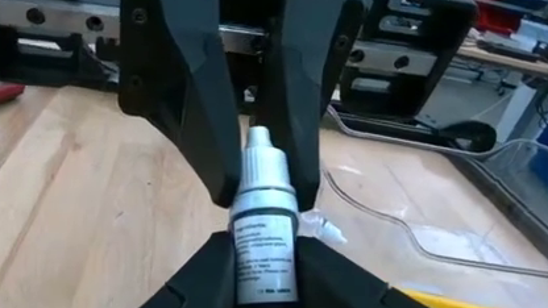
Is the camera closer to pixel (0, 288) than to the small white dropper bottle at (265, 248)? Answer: Nope.
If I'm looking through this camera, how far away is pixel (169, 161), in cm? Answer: 43.3 cm.
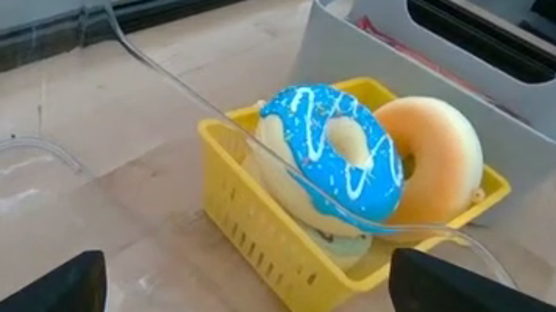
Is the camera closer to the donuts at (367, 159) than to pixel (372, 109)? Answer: Yep.
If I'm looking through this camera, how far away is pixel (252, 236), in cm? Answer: 25.1 cm.
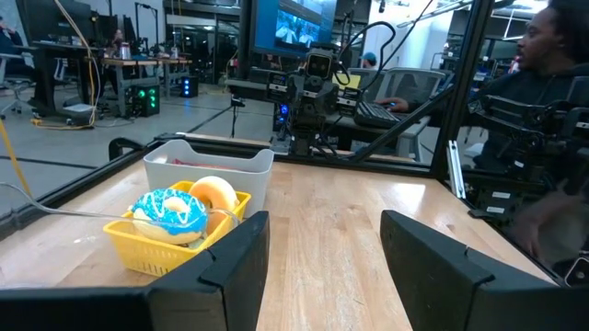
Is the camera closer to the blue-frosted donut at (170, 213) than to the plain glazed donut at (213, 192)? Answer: Yep.
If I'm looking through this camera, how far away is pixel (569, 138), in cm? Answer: 69.5 cm.
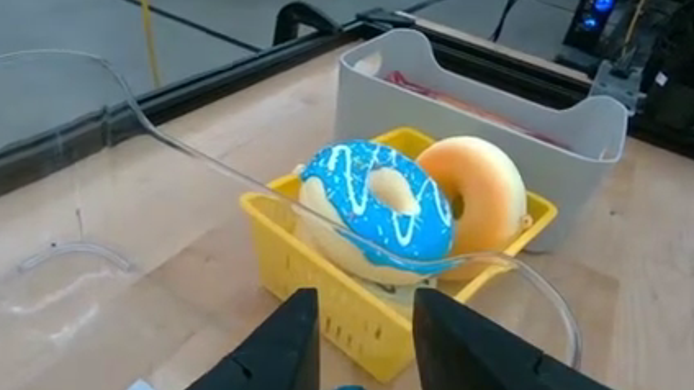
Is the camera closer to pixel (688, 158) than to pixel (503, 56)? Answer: Yep.
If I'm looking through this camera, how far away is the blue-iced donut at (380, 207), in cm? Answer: 25.1 cm.
